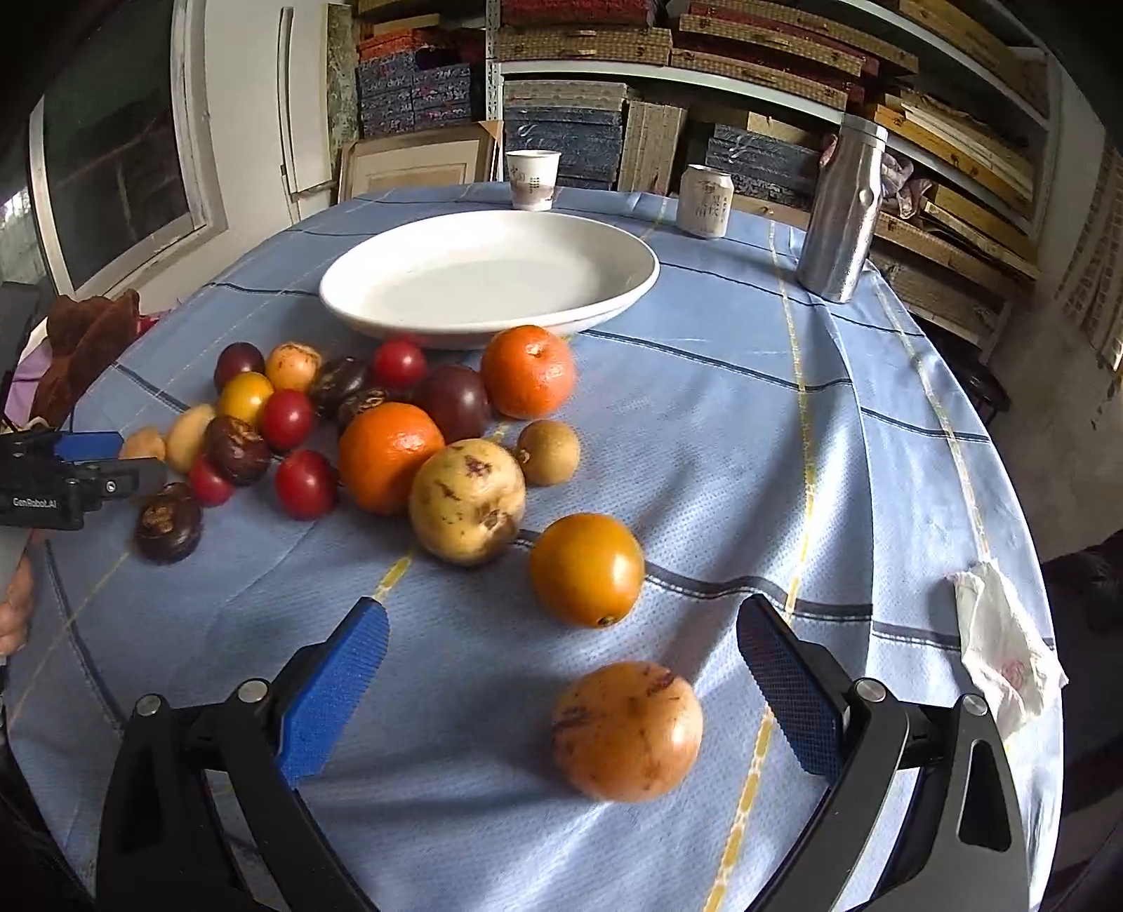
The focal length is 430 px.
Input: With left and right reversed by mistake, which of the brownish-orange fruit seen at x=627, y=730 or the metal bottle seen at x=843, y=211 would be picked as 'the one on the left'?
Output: the metal bottle
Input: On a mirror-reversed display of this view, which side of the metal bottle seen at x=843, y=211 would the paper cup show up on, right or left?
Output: right
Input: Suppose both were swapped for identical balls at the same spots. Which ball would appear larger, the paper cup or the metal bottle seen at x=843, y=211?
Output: the metal bottle
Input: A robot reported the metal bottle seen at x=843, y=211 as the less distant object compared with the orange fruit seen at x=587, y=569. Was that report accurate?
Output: no
